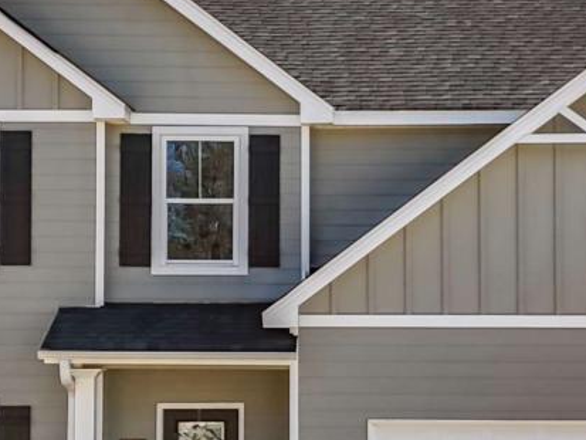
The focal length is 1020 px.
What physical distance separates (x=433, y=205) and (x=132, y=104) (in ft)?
12.2

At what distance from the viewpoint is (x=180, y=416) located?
1132 centimetres

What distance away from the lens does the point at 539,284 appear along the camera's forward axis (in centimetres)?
1002

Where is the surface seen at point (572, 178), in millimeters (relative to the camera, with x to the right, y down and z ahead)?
(2739, -404, 10066)

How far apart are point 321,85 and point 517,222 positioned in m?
3.23

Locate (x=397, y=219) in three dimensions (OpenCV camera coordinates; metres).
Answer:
(1.02, 0.00, 9.98)

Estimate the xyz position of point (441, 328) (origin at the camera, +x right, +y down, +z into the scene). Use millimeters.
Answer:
(1467, 1075, 10029)

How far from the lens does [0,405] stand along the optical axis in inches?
427

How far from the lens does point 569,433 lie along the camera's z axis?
10.1m

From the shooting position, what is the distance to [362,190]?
11801 millimetres

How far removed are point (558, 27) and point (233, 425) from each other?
6.89m

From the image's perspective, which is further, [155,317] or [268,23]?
[268,23]

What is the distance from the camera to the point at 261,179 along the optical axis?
1151 cm

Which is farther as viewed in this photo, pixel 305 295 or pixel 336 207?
pixel 336 207

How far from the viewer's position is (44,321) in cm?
1097

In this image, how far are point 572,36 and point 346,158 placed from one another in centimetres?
390

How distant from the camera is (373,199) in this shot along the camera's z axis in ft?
38.7

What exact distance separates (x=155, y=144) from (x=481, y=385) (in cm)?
448

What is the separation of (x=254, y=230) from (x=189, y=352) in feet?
6.10

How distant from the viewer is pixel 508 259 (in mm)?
10025
